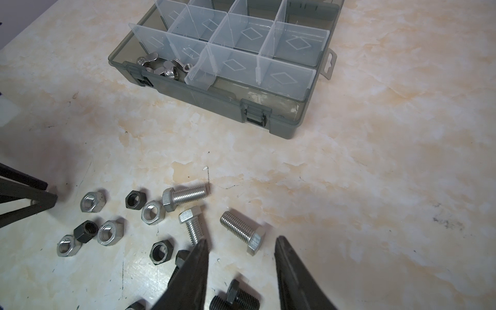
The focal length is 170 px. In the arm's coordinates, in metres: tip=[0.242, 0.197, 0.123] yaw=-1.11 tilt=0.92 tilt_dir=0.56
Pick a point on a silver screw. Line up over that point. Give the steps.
Silver screw: at (252, 236)
Spot straight below the gripper: (251, 241)
Error right in the image ≈ 0.001 m
Error up in the image ≈ 0.005 m
Image right, in the arm's axes = (cos(yaw), sin(yaw)) = (cos(-1.11), sin(-1.11)) = (0.445, -0.896)
Image up, in the arm's axes = (-sin(yaw), cos(yaw)) = (0.896, 0.445)
Move = error right · image right + error up · image up = 0.001 · (0.445, -0.896) + 0.005 · (0.896, 0.445) = (0.005, 0.001) m
Goal = tip + move = (0.242, 0.197) + (0.005, 0.001) = (0.247, 0.198) m
Length of the move = √(0.005² + 0.001²) = 0.005 m
Lined up already (within 0.02 m)? 0.005 < 0.02, so yes
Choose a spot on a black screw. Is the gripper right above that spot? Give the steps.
Black screw: at (238, 296)
Spot straight below the gripper: (251, 241)
Error right in the image ≈ -0.014 m
Error up in the image ≈ -0.044 m
Image right, in the arm's axes = (cos(yaw), sin(yaw)) = (cos(-1.11), sin(-1.11)) = (0.445, -0.896)
Image up, in the arm's axes = (-sin(yaw), cos(yaw)) = (0.896, 0.445)
Move = error right · image right + error up · image up = -0.014 · (0.445, -0.896) + (-0.044) · (0.896, 0.445) = (-0.046, -0.007) m
Goal = tip + move = (0.242, 0.197) + (-0.046, -0.007) = (0.196, 0.190) m
Length of the move = √((-0.046)² + (-0.007)²) = 0.047 m
Lined up (within 0.02 m)? 0.047 ≥ 0.02, so no
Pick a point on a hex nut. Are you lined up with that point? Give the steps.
Hex nut: at (86, 230)
Spot straight below the gripper: (251, 241)
Error right in the image ≈ -0.195 m
Error up in the image ≈ 0.012 m
Image right, in the arm's axes = (cos(yaw), sin(yaw)) = (cos(-1.11), sin(-1.11)) = (0.445, -0.896)
Image up, in the arm's axes = (-sin(yaw), cos(yaw)) = (0.896, 0.445)
Move = error right · image right + error up · image up = -0.195 · (0.445, -0.896) + 0.012 · (0.896, 0.445) = (-0.076, 0.180) m
Goal = tip + move = (0.242, 0.197) + (-0.076, 0.180) = (0.166, 0.377) m
Length of the move = √((-0.076)² + 0.180²) = 0.195 m
Lined up (within 0.02 m)? 0.195 ≥ 0.02, so no
